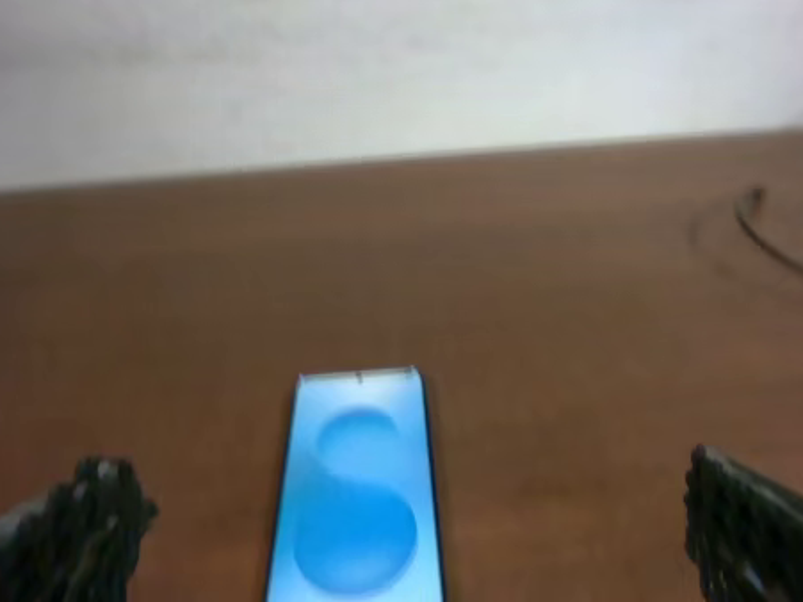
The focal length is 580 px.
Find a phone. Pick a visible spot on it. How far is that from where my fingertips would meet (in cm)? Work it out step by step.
Where the fingertips would meet: at (413, 488), depth: about 9.5 cm
Phone: at (356, 519), depth: about 27.1 cm
Forward = object depth - fingertip depth = 27.1 - 9.5 = 17.6 cm
Right of the fingertips: about -2.8 cm
Down from the fingertips: about 7.7 cm
Total distance = sqrt(forward^2 + right^2 + down^2) = sqrt(17.6^2 + (-2.8)^2 + 7.7^2) = 19.4 cm
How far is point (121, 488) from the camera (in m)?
0.089
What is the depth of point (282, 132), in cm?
59.0
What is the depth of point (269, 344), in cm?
37.5
